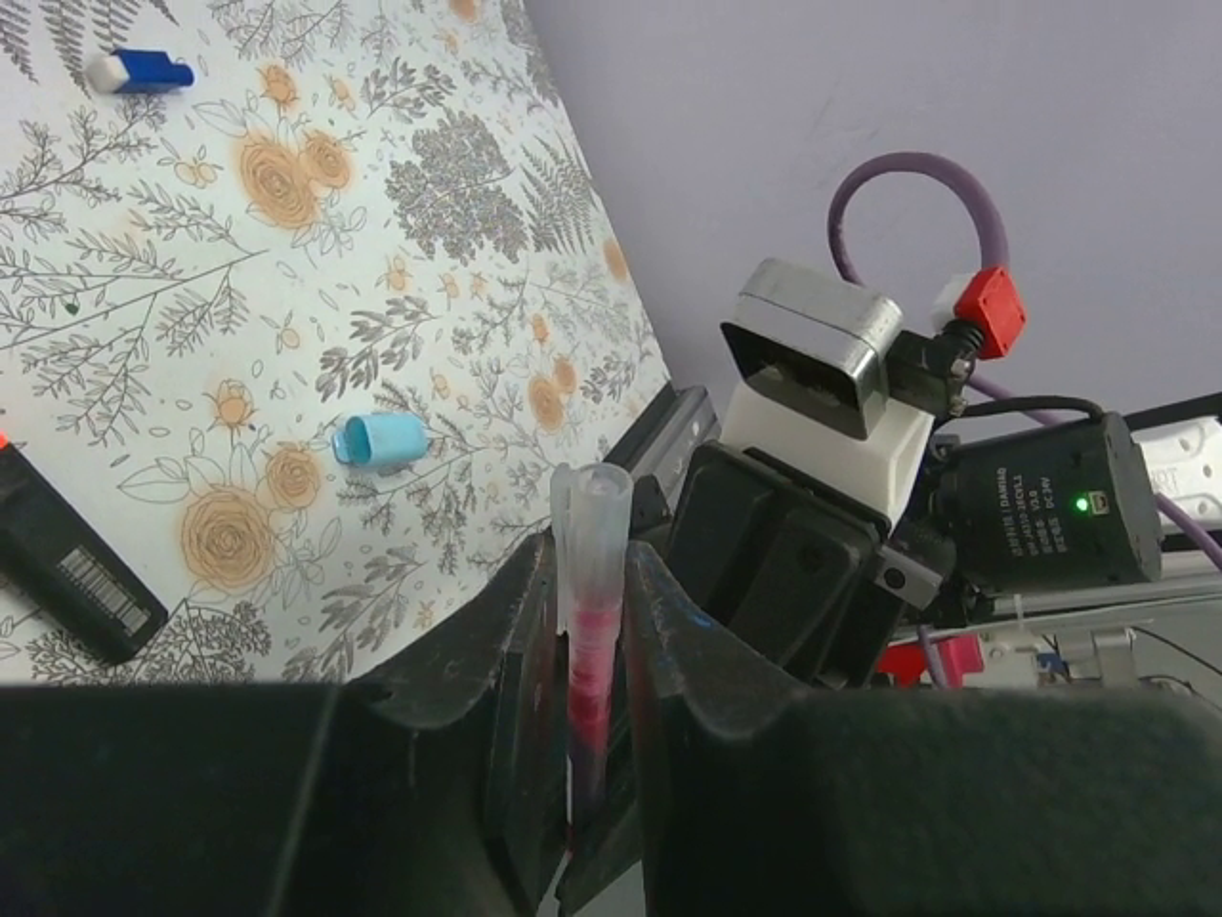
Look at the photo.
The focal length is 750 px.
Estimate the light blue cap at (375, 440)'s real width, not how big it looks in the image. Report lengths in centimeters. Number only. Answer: 2.4
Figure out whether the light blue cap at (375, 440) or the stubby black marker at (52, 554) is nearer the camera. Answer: stubby black marker
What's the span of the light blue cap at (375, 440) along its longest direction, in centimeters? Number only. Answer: 4.4
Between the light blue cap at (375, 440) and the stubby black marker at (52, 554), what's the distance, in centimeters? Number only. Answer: 14.1
